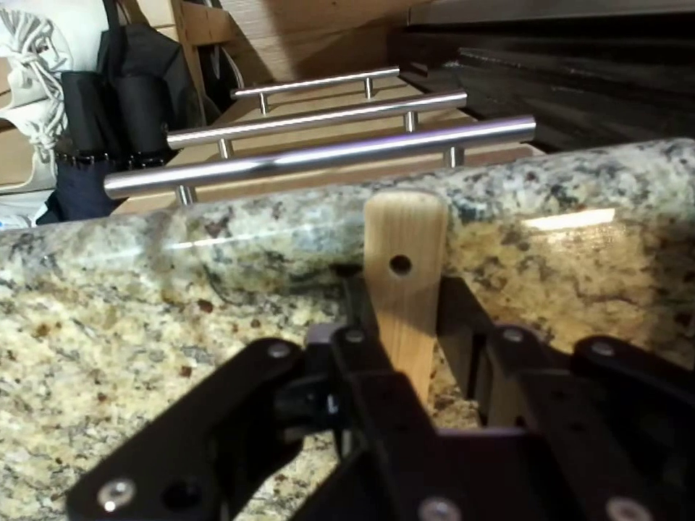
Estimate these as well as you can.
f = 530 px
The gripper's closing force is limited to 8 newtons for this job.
[request] Please report the distance between the lens and point x=601, y=494. In cm, please.
[reply] From the lens, point x=601, y=494 is about 7.4 cm away.
[request] How far does the camera sit from point x=549, y=43? In cm, please.
[reply] The camera depth at point x=549, y=43 is 30.6 cm.
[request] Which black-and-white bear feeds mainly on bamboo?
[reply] The giant panda feeds mainly on bamboo.
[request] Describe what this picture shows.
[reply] A black robotic gripper is around a flat wooden piece with a hole near its end, above a speckled stone countertop with metal bar handles beyond its edge.
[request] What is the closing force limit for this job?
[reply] The closing force limit is 8 newtons.
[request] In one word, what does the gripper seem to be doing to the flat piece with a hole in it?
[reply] Grasping
[request] In this image, is point x=441, y=211 over 8 cm away from the camera? Reply YES or NO.
[reply] YES
[request] camera to the handle at x=407, y=303 distance pls
In cm, please.
[reply] The handle at x=407, y=303 sits 16.1 cm from the camera.
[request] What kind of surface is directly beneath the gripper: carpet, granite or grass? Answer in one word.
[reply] Granite
